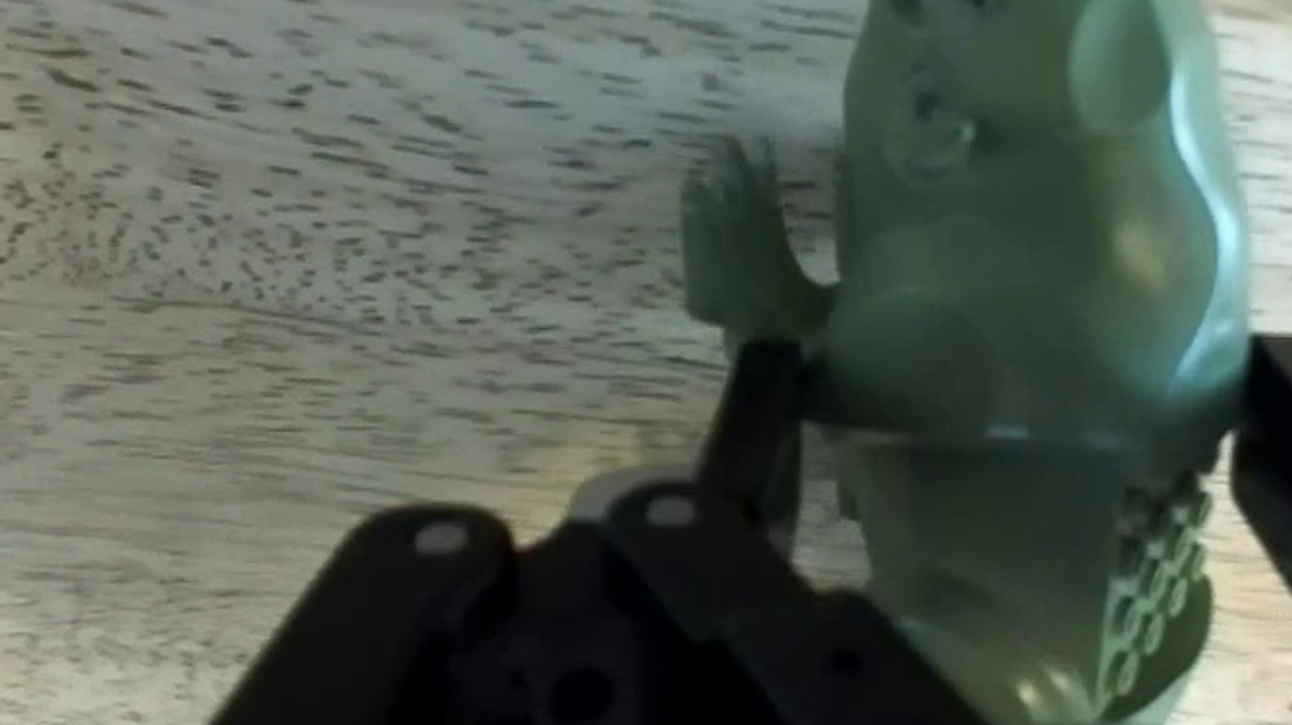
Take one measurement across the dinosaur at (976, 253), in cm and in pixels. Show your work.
Physical span ~ 6.6 cm
Endpoints: (683, 253), (1246, 253)
Apparent span = 1246 - 683 = 563 px
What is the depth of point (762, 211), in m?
0.172
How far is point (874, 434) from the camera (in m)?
0.157
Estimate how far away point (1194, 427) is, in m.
0.146
